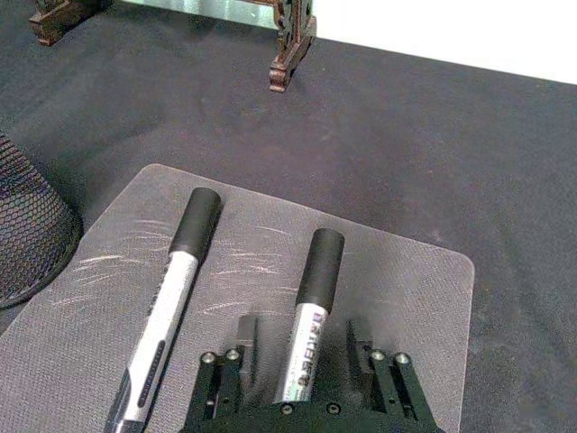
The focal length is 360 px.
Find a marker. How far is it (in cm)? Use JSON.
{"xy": [131, 406], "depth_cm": 15.6}
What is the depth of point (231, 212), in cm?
23.1
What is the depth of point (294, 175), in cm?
25.0
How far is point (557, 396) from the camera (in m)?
0.168
